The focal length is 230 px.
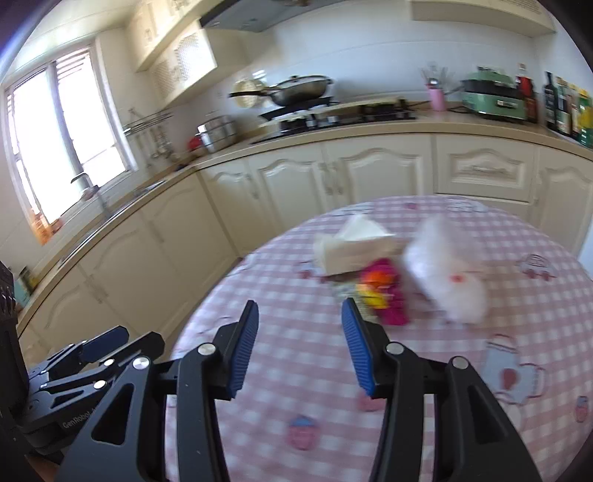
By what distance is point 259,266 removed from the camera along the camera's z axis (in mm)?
336

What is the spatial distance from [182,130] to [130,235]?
1.156 metres

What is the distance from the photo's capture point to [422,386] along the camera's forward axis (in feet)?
0.181

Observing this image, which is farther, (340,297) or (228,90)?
(228,90)

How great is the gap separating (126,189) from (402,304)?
1.788 m

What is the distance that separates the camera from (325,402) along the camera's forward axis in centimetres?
15.7

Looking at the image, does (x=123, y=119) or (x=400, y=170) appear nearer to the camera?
(x=400, y=170)

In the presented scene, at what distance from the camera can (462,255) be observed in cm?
18.3

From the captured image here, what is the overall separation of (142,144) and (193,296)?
1219 millimetres

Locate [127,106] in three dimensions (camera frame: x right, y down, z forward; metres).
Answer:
(-1.300, -1.079, 1.106)

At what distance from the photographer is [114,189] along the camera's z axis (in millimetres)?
1185

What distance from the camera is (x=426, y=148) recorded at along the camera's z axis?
0.615m

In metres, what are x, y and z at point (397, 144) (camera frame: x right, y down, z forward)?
(0.332, -0.347, 0.658)

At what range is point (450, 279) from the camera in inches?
6.53

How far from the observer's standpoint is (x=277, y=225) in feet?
3.912

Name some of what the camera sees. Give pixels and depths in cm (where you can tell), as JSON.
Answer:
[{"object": "green appliance", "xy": [495, 96]}, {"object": "tissue pack", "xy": [352, 247], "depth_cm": 24.8}, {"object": "wrapper", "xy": [382, 296], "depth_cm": 20.0}, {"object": "white plastic bag", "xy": [444, 276], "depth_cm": 16.9}]

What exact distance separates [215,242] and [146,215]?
19.85 inches

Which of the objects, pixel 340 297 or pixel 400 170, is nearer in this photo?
pixel 340 297
